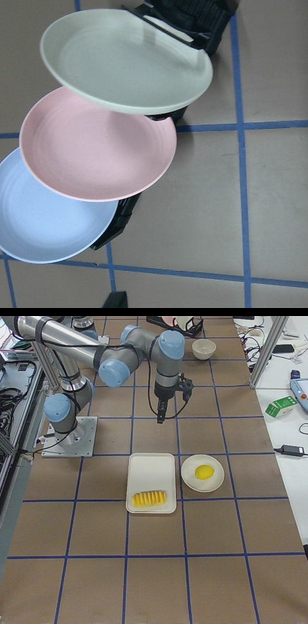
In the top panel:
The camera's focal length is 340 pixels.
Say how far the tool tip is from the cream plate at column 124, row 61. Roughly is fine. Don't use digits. Thirty-four centimetres
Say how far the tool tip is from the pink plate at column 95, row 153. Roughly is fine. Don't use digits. Thirty-five centimetres
